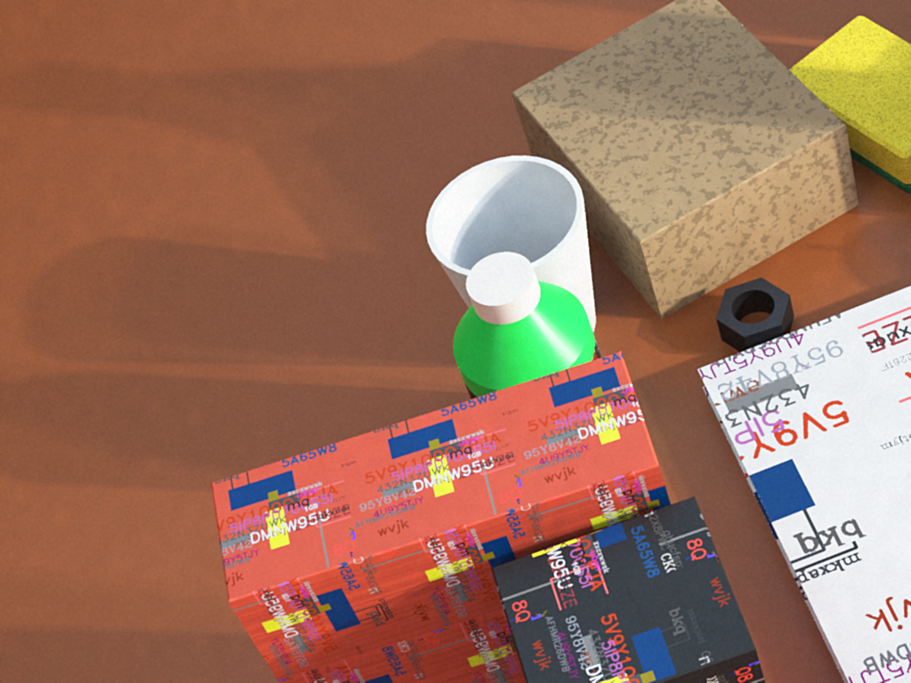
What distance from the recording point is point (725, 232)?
102.8 centimetres

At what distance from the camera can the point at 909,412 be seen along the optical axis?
95.9 centimetres

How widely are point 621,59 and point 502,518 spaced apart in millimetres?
408

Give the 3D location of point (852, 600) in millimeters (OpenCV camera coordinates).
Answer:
(170, 111, 906)

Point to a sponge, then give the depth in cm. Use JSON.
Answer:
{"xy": [866, 94], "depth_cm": 106.8}

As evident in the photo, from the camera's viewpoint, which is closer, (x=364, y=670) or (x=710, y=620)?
(x=710, y=620)

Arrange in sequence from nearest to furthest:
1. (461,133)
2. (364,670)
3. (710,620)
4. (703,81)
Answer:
1. (710,620)
2. (364,670)
3. (703,81)
4. (461,133)

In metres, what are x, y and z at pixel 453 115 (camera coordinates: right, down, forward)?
(-0.001, -0.126, 1.177)

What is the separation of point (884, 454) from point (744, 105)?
19.8cm

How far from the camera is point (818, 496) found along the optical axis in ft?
3.10

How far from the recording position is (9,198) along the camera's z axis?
4.026ft

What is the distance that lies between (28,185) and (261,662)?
0.38 m

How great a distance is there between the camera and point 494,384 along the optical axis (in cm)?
93.0

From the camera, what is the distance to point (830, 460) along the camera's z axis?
3.130 ft

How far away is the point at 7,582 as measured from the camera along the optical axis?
1050mm

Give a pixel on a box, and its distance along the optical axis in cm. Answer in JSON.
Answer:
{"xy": [689, 149], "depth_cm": 103.3}

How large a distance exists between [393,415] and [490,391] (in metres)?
0.13

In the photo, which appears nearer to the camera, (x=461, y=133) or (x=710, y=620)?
(x=710, y=620)

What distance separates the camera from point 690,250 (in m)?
1.02
